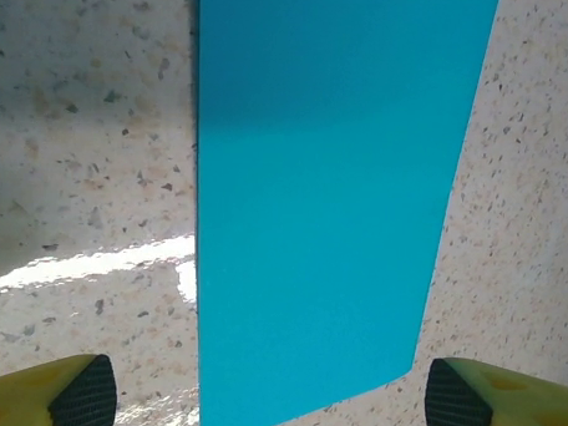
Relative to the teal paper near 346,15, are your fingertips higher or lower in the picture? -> lower
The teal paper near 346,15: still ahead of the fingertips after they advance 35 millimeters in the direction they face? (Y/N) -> Y
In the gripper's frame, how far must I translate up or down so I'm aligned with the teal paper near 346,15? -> 58 millimeters up
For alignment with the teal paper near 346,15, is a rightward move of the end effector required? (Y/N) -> Y
